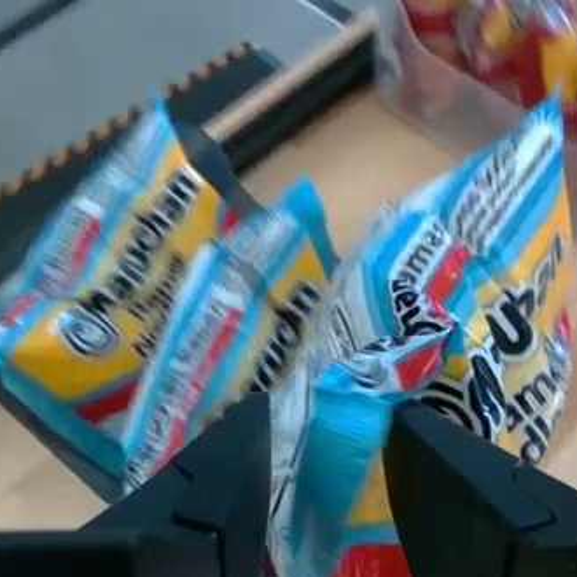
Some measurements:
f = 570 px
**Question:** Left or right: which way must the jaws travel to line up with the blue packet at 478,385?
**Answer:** Right

